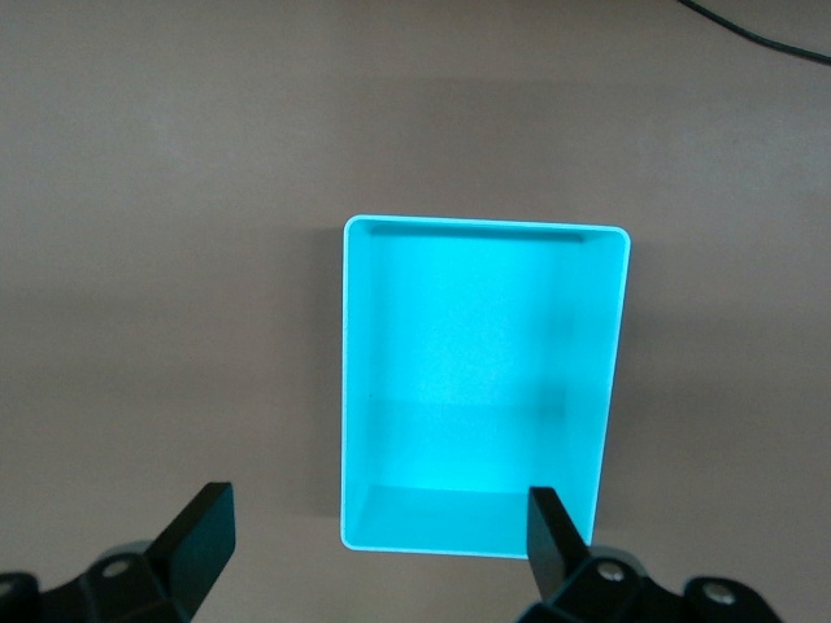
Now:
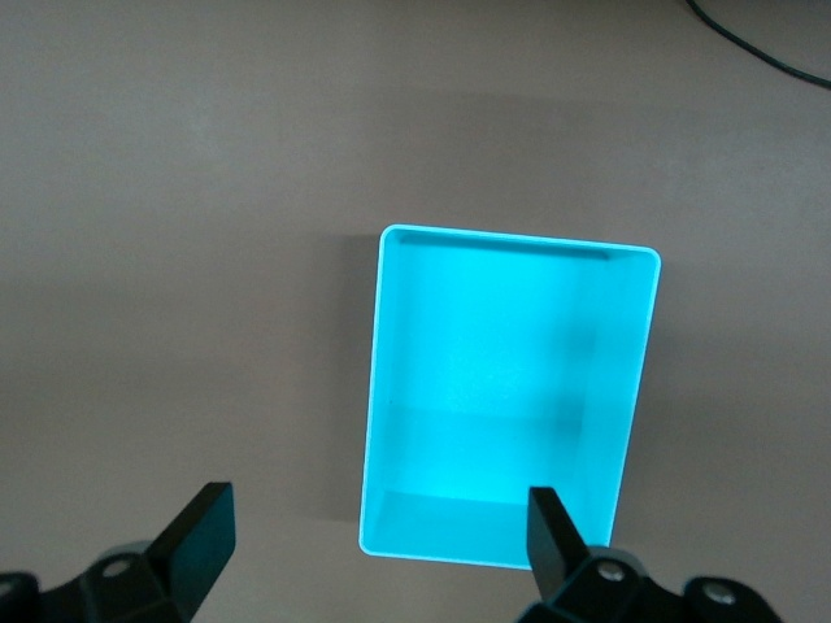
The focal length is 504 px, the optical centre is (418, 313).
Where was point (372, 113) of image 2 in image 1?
[334, 103]
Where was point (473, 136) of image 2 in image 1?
[438, 122]
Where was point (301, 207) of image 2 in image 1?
[269, 202]
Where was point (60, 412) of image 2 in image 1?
[39, 419]
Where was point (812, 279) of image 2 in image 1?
[790, 253]
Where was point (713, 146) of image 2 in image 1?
[684, 121]
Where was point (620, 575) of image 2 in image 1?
on the gripper
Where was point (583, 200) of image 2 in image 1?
[554, 182]
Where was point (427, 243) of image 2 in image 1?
[398, 233]
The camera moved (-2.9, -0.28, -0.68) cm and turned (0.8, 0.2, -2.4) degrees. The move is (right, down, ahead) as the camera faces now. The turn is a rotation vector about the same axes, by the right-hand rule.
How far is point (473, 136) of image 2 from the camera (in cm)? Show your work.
Match in image 1: (438, 122)
Lens distortion: small
Without the rotation = (438, 122) rotated by (-0.8, -0.2, 2.4) degrees = (444, 131)
Disparity in x = 444 - 473 = -29 px
Pixels from centre = 444 - 418 = 26 px
Depth = (focal length * move right - pixels from centre * move ahead) / disparity = (504 * (-2.9) - 26 * (-0.68)) / (-29) = (-1461.6 - (-17.68)) / (-29) = -1443.92 / (-29) = 49.8 cm
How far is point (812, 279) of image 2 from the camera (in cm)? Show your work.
Match in image 1: (790, 253)
Lens distortion: small
Without the rotation = (790, 253) rotated by (-0.8, -0.2, 2.4) degrees = (789, 276)
Disparity in x = 789 - 812 = -23 px
Pixels from centre = 789 - 418 = 371 px
Depth = (focal length * move right - pixels from centre * move ahead) / disparity = (504 * (-2.9) - 371 * (-0.68)) / (-23) = (-1461.6 - (-252.28)) / (-23) = -1209.32 / (-23) = 52.6 cm
